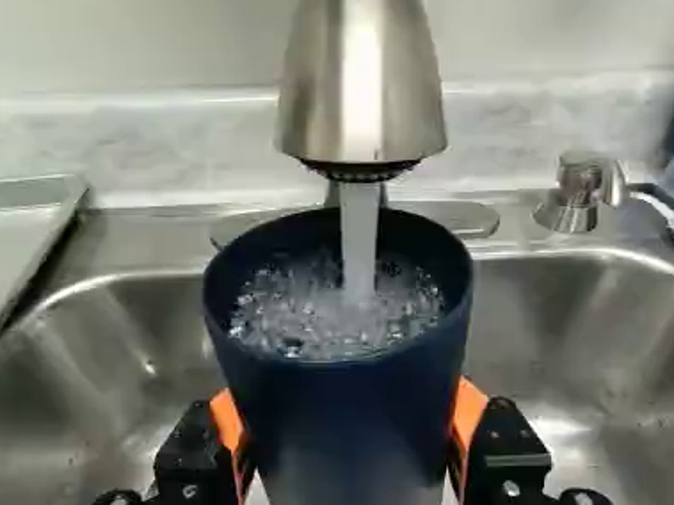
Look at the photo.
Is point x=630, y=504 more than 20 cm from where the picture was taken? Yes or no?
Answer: Yes
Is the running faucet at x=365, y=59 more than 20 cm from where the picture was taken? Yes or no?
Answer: No
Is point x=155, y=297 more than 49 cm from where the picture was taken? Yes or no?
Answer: No
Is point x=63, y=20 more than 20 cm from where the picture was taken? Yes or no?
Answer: Yes
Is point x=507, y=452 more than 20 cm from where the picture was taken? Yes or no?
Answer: No
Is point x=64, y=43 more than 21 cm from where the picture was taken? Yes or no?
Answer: Yes
